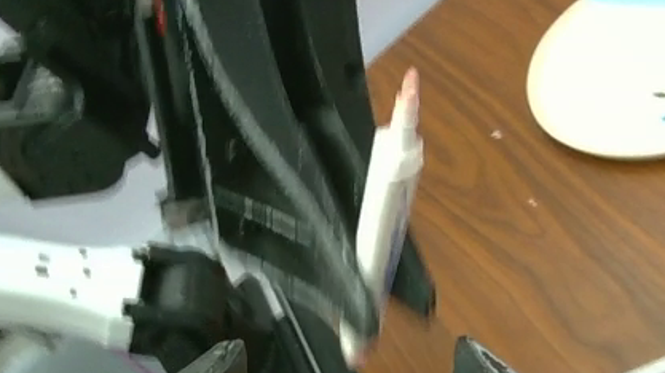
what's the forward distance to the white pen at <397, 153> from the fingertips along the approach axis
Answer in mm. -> About 38 mm, forward only.
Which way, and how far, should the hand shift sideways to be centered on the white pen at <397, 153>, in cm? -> I'd say 1.2 cm right.
